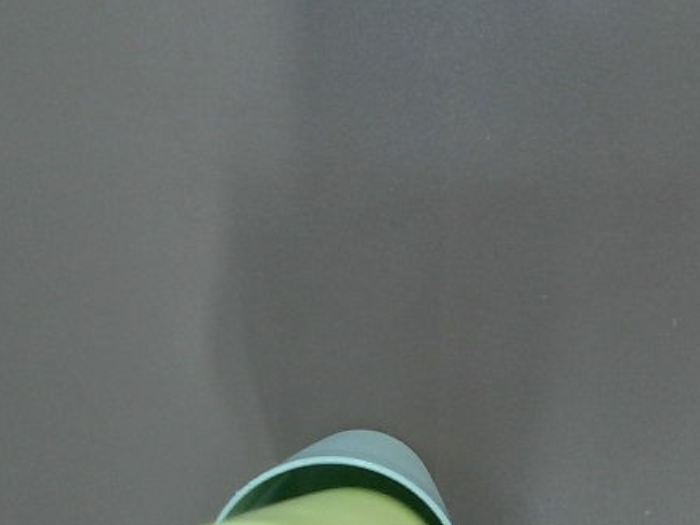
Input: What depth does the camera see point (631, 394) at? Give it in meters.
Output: 0.279 meters
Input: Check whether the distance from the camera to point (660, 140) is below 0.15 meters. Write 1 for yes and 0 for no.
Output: 0
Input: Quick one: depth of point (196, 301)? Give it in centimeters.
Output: 29.8 centimeters
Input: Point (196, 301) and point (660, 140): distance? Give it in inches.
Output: 7.5 inches
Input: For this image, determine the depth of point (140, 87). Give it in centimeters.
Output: 30.1 centimeters
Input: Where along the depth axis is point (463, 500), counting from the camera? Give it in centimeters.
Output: 28.6 centimeters
